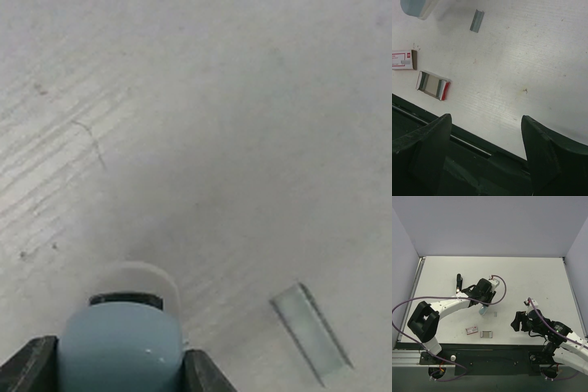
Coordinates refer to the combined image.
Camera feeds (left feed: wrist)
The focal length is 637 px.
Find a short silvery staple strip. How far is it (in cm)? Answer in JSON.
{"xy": [312, 331], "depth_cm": 22.8}
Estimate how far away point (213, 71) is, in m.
0.212
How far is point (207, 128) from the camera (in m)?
0.215
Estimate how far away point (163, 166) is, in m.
0.217
